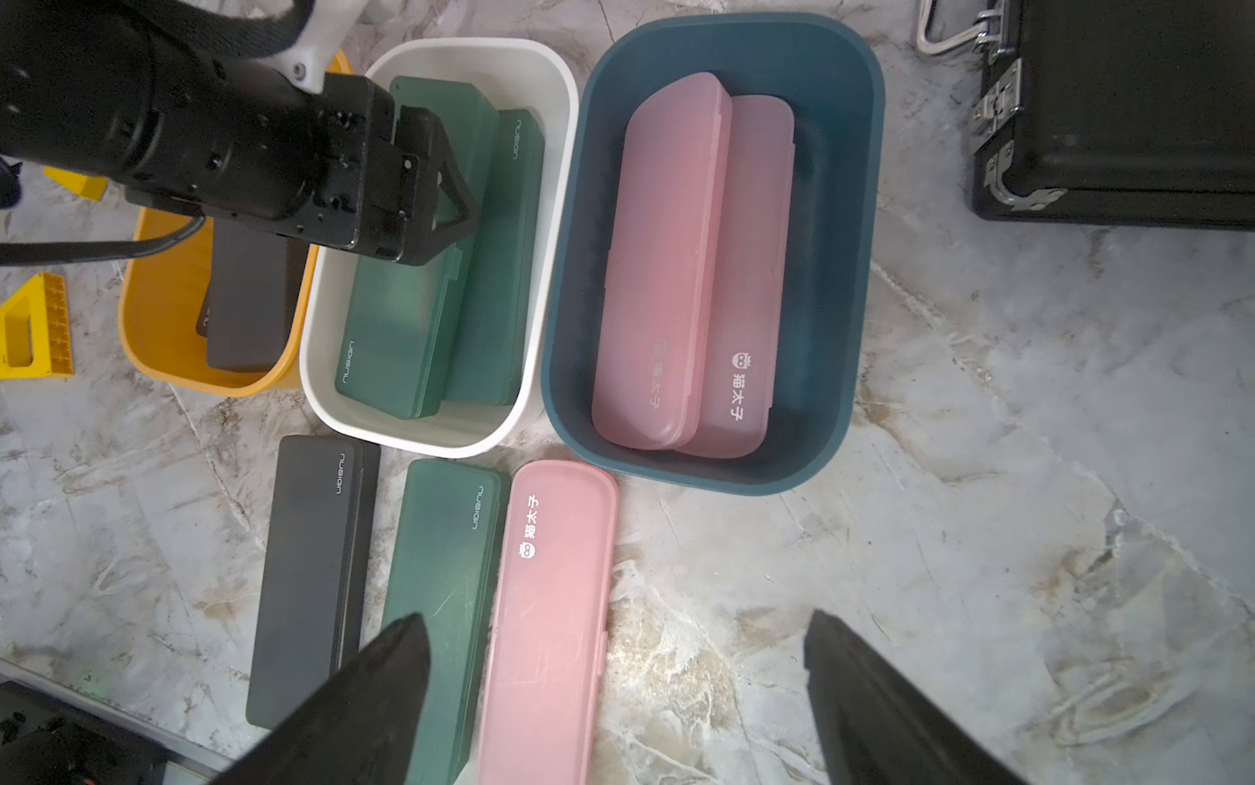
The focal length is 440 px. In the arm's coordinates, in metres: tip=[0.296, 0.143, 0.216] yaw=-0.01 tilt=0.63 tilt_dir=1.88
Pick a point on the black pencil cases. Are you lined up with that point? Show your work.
Black pencil cases: at (247, 307)
Spot straight below the gripper: (690, 515)
Error right in the image ≈ -0.305 m
Error up in the image ≈ 0.133 m
Image right, in the arm's axes = (cos(yaw), sin(yaw)) = (cos(-0.01), sin(-0.01)) = (1.000, -0.010)
Image up, in the arm's axes = (-sin(yaw), cos(yaw)) = (0.010, 1.000)
Move = error right · image right + error up · image up = -0.305 · (1.000, -0.010) + 0.133 · (0.010, 1.000) = (-0.304, 0.136) m
New position = tip + move = (0.296, 0.143) + (-0.304, 0.136) = (-0.008, 0.279) m
Distance to move = √((-0.304)² + 0.136²) = 0.333 m
Lined up (within 0.02 m)? 0.333 ≥ 0.02, so no
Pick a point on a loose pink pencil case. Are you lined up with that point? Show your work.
Loose pink pencil case: at (551, 625)
Spot straight below the gripper: (690, 515)
Error right in the image ≈ -0.089 m
Error up in the image ≈ -0.067 m
Image right, in the arm's axes = (cos(yaw), sin(yaw)) = (cos(-0.01), sin(-0.01)) = (1.000, -0.010)
Image up, in the arm's axes = (-sin(yaw), cos(yaw)) = (0.010, 1.000)
Move = error right · image right + error up · image up = -0.089 · (1.000, -0.010) + (-0.067) · (0.010, 1.000) = (-0.090, -0.066) m
New position = tip + move = (0.296, 0.143) + (-0.090, -0.066) = (0.206, 0.077) m
Distance to move = √((-0.090)² + (-0.066)²) = 0.112 m
Lined up (within 0.02 m)? 0.112 ≥ 0.02, so no
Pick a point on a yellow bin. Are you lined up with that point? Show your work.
Yellow bin: at (163, 326)
Spot straight below the gripper: (690, 515)
Error right in the image ≈ -0.393 m
Error up in the image ≈ 0.125 m
Image right, in the arm's axes = (cos(yaw), sin(yaw)) = (cos(-0.01), sin(-0.01)) = (1.000, -0.010)
Image up, in the arm's axes = (-sin(yaw), cos(yaw)) = (0.010, 1.000)
Move = error right · image right + error up · image up = -0.393 · (1.000, -0.010) + 0.125 · (0.010, 1.000) = (-0.392, 0.129) m
New position = tip + move = (0.296, 0.143) + (-0.392, 0.129) = (-0.096, 0.272) m
Distance to move = √((-0.392)² + 0.129²) = 0.413 m
Lined up (within 0.02 m)? 0.413 ≥ 0.02, so no
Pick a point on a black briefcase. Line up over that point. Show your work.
Black briefcase: at (1121, 115)
Spot straight below the gripper: (690, 515)
Error right in the image ≈ 0.208 m
Error up in the image ≈ 0.185 m
Image right, in the arm's axes = (cos(yaw), sin(yaw)) = (cos(-0.01), sin(-0.01)) = (1.000, -0.010)
Image up, in the arm's axes = (-sin(yaw), cos(yaw)) = (0.010, 1.000)
Move = error right · image right + error up · image up = 0.208 · (1.000, -0.010) + 0.185 · (0.010, 1.000) = (0.210, 0.183) m
New position = tip + move = (0.296, 0.143) + (0.210, 0.183) = (0.506, 0.326) m
Distance to move = √(0.210² + 0.183²) = 0.279 m
Lined up before moving (within 0.02 m)? 0.279 ≥ 0.02, so no
